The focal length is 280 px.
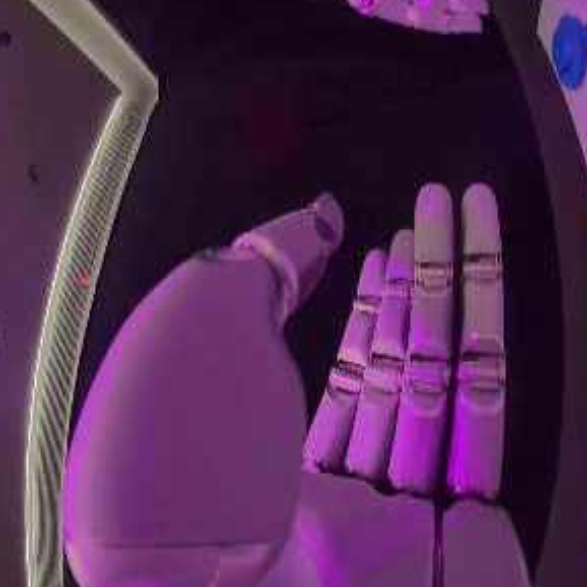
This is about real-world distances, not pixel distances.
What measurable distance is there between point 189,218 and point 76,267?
2.000 feet

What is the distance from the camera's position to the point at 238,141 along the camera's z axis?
0.87 m

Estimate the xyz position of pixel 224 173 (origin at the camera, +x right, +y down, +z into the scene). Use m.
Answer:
(-0.223, -0.314, 0.853)

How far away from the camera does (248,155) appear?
824 millimetres

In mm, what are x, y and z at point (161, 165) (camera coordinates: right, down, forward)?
(-562, -445, 1058)

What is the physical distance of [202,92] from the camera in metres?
1.08

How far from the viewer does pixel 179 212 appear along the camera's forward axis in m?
0.91

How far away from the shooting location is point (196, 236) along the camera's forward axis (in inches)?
32.90

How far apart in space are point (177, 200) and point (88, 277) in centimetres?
53.0

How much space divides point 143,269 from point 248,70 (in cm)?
73.9

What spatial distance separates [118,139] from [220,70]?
0.57 meters

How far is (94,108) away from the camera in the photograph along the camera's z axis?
3.347 feet

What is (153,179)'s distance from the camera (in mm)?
1059

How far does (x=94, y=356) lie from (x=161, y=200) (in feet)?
1.94

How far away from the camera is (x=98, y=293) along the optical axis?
1.05 m

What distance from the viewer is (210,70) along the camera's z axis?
110.0 centimetres

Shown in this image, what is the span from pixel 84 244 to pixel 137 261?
0.33 m

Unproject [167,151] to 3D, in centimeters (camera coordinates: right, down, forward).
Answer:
(-54.2, -50.0, 106.8)
